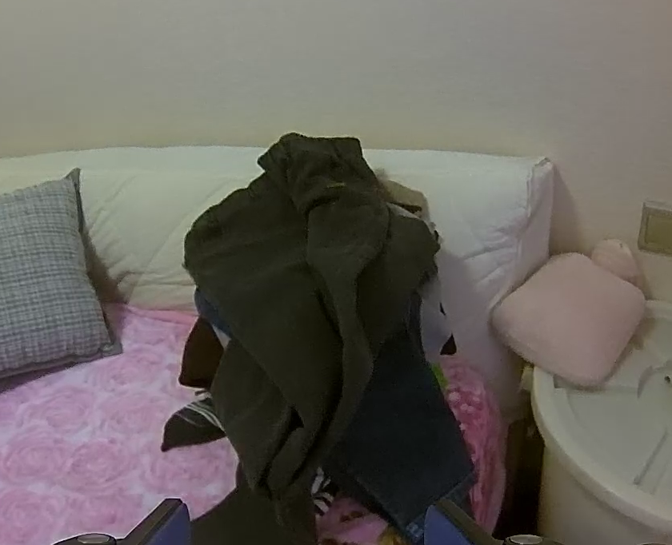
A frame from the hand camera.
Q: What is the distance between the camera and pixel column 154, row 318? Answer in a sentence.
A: From the viewpoint of this photo, pixel column 154, row 318 is 107.0 cm away.
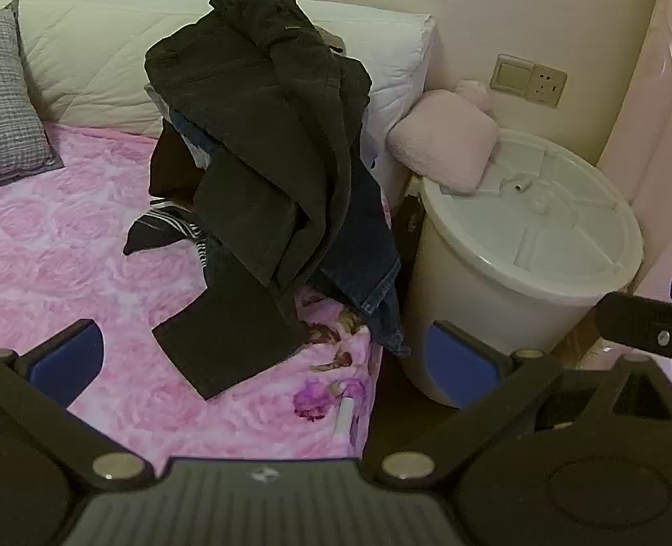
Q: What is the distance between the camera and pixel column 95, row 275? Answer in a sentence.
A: From the viewpoint of this photo, pixel column 95, row 275 is 67.4 cm away.
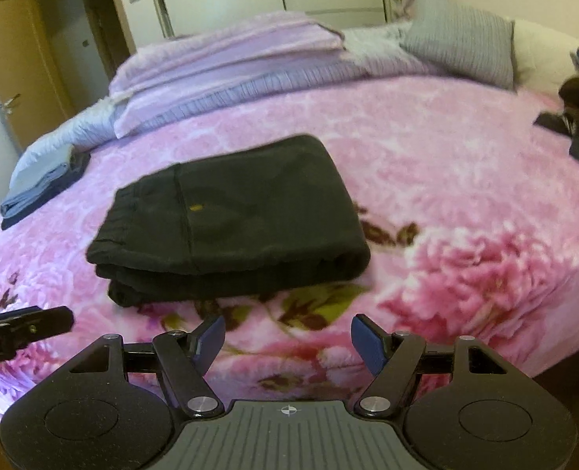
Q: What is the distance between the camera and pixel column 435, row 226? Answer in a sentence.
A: From the viewpoint of this photo, pixel column 435, row 226 is 29.9 cm away.
